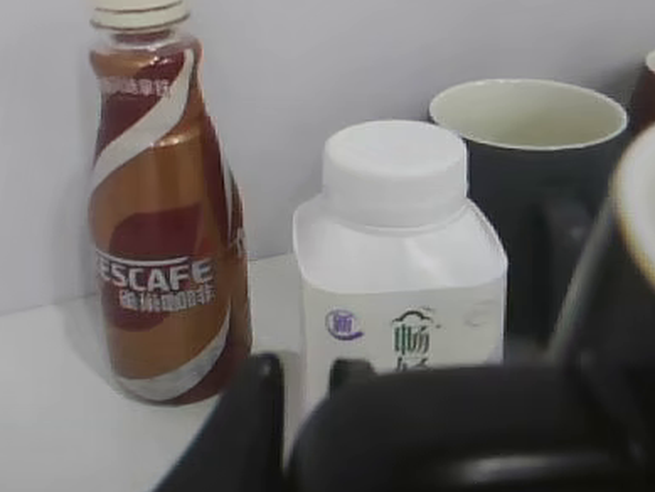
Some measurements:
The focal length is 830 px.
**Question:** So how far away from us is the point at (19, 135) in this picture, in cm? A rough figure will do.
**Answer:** 33

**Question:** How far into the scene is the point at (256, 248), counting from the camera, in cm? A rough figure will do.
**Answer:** 41

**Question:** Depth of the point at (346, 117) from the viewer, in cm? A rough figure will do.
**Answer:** 39

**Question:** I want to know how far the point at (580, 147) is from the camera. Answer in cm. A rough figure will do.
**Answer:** 31

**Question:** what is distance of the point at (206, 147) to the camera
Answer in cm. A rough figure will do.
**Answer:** 28

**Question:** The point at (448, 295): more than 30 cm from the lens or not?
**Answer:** No

